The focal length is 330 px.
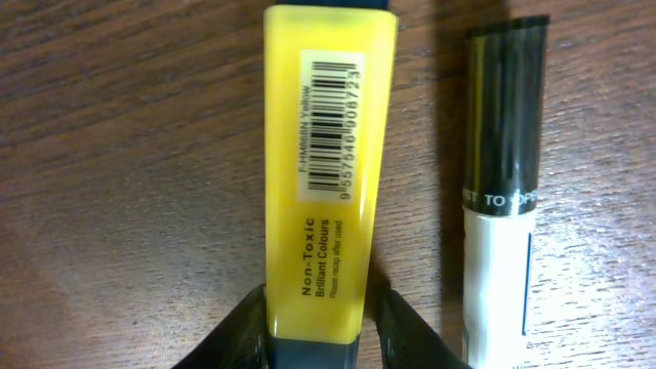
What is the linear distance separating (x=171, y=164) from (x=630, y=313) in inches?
5.23

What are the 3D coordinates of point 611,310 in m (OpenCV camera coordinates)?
(0.080, 0.035, 0.092)

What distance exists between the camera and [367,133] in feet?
0.22

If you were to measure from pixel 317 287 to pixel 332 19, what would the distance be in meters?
0.06

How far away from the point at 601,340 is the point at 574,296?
0.059 feet

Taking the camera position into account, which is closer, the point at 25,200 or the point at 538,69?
the point at 538,69

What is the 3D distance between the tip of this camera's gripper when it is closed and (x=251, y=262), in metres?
0.02

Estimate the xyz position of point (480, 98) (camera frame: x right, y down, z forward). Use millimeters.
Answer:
(32, -17, 68)

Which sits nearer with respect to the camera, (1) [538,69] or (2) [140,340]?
(1) [538,69]

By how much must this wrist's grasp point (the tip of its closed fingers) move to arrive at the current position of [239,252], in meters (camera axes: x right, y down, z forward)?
(-0.025, -0.015, 0.002)

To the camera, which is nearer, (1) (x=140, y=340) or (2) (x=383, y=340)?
(2) (x=383, y=340)

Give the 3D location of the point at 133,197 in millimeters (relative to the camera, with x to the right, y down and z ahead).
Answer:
(-54, 4, 94)

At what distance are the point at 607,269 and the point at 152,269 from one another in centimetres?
12.9

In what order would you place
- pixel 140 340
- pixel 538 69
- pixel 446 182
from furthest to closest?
pixel 140 340, pixel 446 182, pixel 538 69

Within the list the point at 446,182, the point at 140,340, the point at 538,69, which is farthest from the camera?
the point at 140,340

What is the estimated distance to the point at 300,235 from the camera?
73 millimetres

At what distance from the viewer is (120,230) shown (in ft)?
0.32

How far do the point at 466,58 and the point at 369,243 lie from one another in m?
0.05

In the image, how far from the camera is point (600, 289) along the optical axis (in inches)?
3.55

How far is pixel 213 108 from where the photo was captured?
0.08m

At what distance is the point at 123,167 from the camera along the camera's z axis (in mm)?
91

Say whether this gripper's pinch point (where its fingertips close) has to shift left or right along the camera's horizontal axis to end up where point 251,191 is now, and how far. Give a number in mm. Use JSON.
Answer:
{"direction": "left", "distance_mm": 20}

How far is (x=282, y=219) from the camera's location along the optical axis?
72 millimetres

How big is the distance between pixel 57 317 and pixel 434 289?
12.4 centimetres

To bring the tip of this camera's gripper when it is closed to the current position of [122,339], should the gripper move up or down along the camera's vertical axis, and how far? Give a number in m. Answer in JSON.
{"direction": "down", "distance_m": 0.019}

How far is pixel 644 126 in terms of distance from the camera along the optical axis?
7.6 cm

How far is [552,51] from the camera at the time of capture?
73 mm
